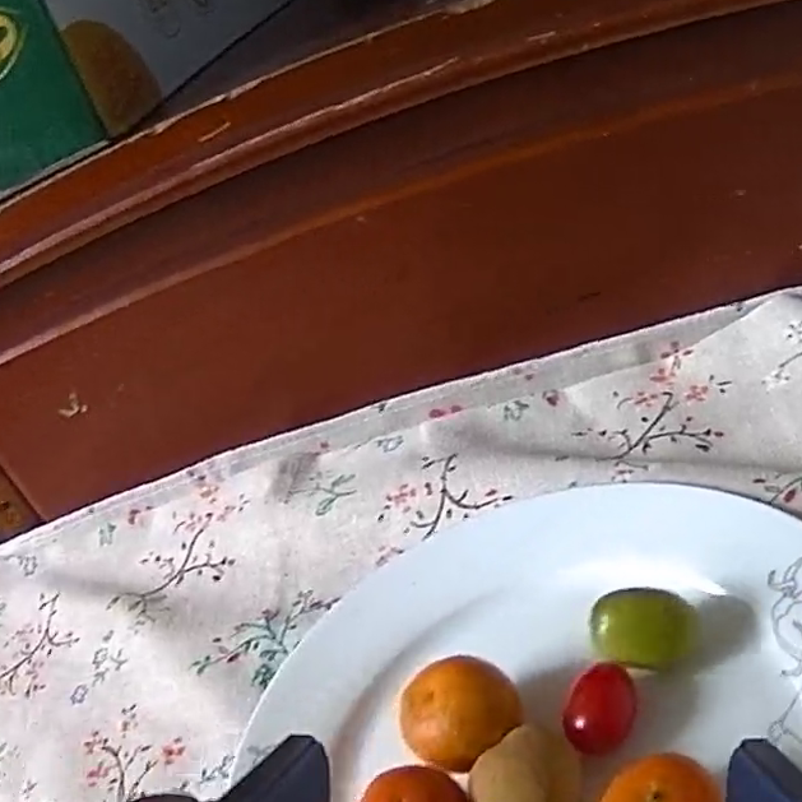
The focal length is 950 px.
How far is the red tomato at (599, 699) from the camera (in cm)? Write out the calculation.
Real span ≈ 2.6 cm
Endpoints: (599, 663), (599, 756)
Span in pixels = 756 - 663 = 93 px
Distance = focal length * real span / span in pixels = 950 * 2.6 / 93 = 26.6 cm
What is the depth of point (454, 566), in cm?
31.7
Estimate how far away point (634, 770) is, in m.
0.22
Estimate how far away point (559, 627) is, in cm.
29.5
